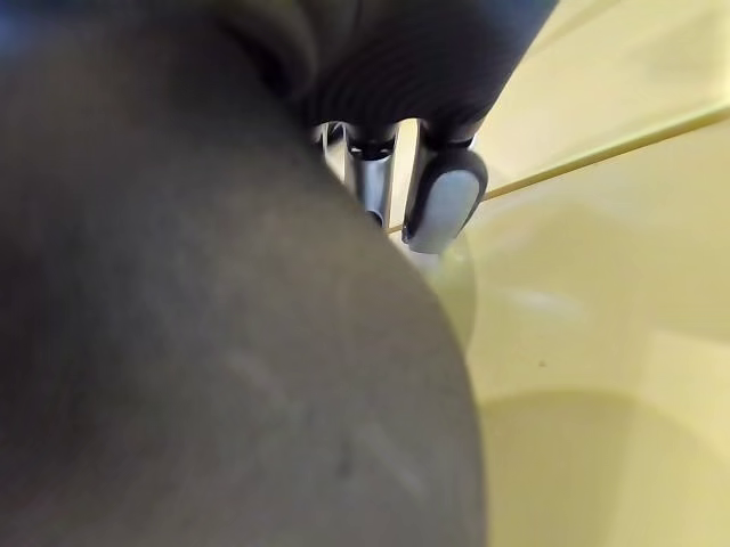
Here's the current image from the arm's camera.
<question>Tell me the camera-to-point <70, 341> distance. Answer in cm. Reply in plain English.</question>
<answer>It's 4.3cm away.</answer>
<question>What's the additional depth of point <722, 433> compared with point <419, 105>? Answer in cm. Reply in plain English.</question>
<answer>I'd say 2.9cm.</answer>
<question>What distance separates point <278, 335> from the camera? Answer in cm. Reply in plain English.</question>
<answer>Looks like 5.1cm.</answer>
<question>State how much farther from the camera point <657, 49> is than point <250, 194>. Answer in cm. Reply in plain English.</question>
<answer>Depth difference is 11.7cm.</answer>
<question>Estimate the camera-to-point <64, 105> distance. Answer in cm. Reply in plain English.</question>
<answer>Roughly 4.5cm.</answer>
